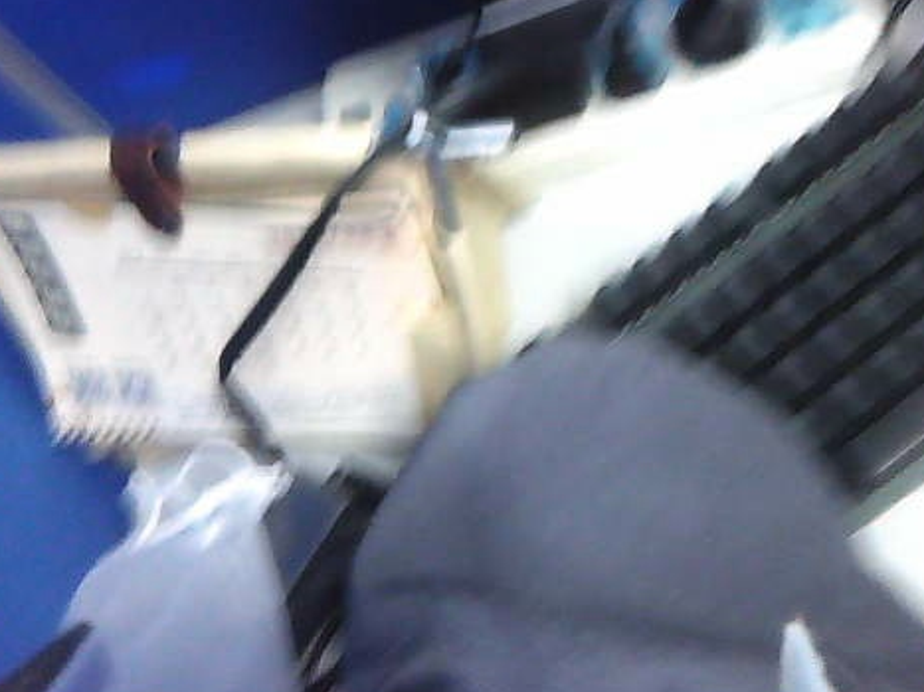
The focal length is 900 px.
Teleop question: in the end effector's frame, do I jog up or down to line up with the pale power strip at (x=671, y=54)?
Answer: down
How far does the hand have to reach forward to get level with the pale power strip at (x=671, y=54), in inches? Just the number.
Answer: 14.1
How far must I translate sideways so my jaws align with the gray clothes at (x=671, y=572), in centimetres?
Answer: right by 4.9
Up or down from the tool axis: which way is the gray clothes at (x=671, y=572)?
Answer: down
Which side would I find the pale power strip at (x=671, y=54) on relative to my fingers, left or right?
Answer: right
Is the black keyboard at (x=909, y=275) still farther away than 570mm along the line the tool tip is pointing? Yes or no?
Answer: No.
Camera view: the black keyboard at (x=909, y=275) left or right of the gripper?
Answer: right
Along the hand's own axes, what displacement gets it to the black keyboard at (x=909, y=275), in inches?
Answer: right by 6.0, down by 3.5, forward by 9.4
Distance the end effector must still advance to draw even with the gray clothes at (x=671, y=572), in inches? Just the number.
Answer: 4.7
